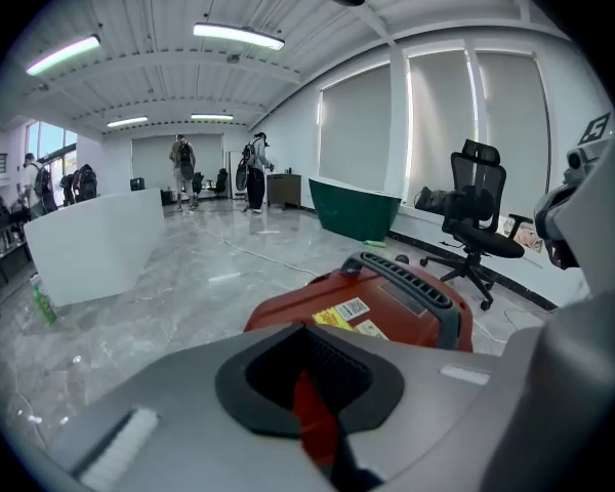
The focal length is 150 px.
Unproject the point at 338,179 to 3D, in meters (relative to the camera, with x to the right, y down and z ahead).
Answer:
(0.592, -1.244, 2.762)

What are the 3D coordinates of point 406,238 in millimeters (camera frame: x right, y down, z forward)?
(1226, -97, 1745)

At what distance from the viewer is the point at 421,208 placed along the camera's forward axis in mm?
1530

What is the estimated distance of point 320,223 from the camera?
2.314 m

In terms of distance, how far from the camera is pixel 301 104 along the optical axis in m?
2.737

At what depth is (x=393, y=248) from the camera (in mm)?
1573

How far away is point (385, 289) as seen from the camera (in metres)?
0.171

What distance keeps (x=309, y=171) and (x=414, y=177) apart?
6.924 feet

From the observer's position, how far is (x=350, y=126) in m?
2.242

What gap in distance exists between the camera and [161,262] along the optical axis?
934mm

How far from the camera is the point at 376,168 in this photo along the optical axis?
7.039ft

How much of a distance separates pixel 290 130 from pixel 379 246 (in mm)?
3454

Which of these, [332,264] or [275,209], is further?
[275,209]

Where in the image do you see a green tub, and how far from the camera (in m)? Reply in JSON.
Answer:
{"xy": [355, 210], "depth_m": 1.606}

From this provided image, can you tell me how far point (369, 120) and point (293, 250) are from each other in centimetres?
236.8

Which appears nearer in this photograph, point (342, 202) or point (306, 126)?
point (342, 202)

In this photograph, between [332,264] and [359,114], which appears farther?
[359,114]

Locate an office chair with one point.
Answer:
[478, 210]

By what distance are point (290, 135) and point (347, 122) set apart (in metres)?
1.611
